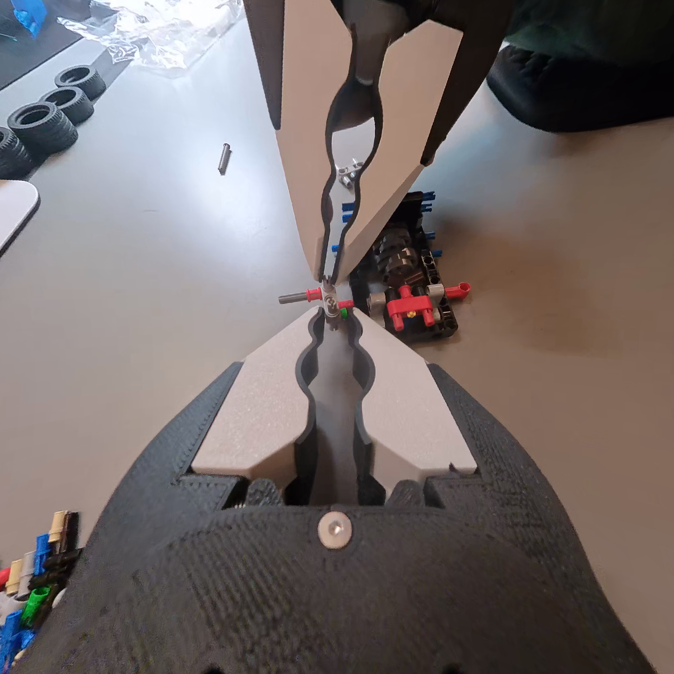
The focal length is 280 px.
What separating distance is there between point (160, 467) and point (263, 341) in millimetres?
114

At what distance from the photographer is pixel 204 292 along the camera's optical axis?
0.191m

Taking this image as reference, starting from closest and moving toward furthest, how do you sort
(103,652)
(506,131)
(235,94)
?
(103,652) < (506,131) < (235,94)

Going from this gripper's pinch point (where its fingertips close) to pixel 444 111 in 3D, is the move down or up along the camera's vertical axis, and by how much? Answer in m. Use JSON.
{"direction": "up", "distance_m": 0.072}

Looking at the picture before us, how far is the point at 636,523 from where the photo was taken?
0.128m

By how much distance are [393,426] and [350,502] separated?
0.279 feet

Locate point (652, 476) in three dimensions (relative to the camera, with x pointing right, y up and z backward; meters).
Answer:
(0.151, -0.067, -0.135)

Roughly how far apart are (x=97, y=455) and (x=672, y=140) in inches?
18.40

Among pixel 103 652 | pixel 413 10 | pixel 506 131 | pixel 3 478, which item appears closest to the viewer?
pixel 103 652

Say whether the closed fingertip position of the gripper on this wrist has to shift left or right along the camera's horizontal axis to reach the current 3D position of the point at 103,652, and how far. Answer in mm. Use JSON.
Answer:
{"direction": "left", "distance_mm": 31}

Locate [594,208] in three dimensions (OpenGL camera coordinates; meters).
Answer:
(0.187, 0.093, -0.206)

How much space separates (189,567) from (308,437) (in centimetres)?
3.3

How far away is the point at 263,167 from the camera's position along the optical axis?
0.242 meters

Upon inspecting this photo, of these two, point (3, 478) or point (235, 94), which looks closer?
point (3, 478)

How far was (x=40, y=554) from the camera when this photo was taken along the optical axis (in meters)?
0.129

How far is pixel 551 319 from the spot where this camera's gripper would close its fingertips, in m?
0.131

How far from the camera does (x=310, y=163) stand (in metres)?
0.117

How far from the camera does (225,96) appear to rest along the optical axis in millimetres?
291

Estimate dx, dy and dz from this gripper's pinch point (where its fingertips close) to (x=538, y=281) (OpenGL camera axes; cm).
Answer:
(13.0, 2.1, -3.0)

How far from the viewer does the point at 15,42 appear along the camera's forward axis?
0.312 m

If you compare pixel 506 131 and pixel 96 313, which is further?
pixel 506 131

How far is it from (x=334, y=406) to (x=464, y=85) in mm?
150

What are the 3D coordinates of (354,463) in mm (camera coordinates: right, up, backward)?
(9, -64, -144)

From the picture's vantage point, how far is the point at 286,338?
10.8cm

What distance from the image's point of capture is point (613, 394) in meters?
0.152

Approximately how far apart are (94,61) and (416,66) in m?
0.452

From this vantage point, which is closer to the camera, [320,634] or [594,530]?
[320,634]
